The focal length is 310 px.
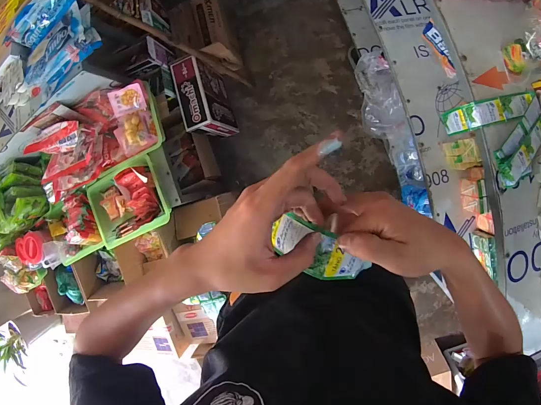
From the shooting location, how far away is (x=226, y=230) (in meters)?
0.246

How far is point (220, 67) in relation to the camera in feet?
4.094

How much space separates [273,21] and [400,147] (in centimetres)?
92.0

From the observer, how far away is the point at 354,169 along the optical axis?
56.34 inches

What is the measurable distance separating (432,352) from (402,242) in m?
1.521

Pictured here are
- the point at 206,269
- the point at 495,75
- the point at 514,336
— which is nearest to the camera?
the point at 206,269

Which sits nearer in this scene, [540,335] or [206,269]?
[206,269]

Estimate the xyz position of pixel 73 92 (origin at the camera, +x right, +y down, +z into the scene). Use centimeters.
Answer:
(-61.7, -35.5, 76.5)

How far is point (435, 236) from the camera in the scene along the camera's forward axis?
25.8 cm

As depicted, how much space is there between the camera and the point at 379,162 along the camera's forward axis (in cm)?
141.2

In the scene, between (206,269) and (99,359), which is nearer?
(206,269)

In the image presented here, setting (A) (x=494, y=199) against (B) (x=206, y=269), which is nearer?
(B) (x=206, y=269)

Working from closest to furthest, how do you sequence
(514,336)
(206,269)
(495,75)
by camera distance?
(206,269), (514,336), (495,75)

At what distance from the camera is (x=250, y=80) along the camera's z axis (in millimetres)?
1435

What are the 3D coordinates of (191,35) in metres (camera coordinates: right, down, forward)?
(-0.360, -0.752, 1.191)

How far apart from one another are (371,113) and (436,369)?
1.261 meters

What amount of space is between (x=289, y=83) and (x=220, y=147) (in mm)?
473

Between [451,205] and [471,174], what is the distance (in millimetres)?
122

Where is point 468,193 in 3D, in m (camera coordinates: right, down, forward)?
(0.586, -0.037, 0.773)

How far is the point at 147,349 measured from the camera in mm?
1303

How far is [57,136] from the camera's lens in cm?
83.1

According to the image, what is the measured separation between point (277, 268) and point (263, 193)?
63 millimetres

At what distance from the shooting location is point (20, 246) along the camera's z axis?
3.591ft
